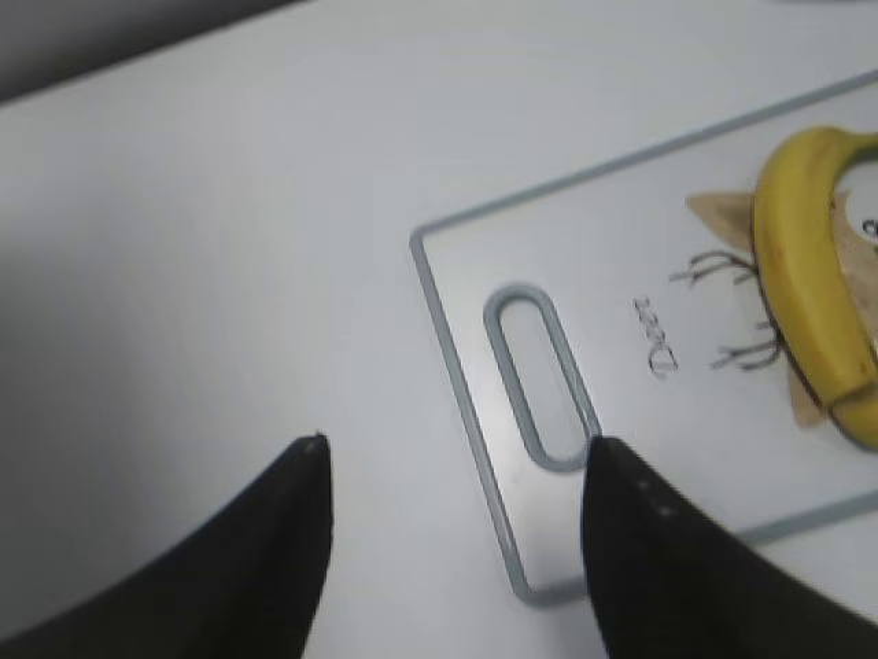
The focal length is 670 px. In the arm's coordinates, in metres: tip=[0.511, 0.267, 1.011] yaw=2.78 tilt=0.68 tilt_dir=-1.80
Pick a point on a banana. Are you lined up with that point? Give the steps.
Banana: pixel (805, 291)
Spot straight below the gripper: (495, 514)
Gap right in the picture ≈ 0.148 m
Gap up in the picture ≈ 0.102 m
Picture right, in the arm's axes = (cos(yaw), sin(yaw)) = (cos(2.78), sin(2.78)) = (-0.935, 0.354)
Picture up, in the arm's axes = (-sin(yaw), cos(yaw)) = (-0.354, -0.935)
Move = gap right × picture right + gap up × picture up = 0.148 × (-0.935, 0.354) + 0.102 × (-0.354, -0.935) = (-0.174, -0.043) m
Goal = tip + move = (0.511, 0.267) + (-0.174, -0.043) = (0.337, 0.224) m
Distance to move = √((-0.174)² + (-0.043)²) = 0.179 m
Lined up (within 0.02 m)? 0.179 ≥ 0.02, so no
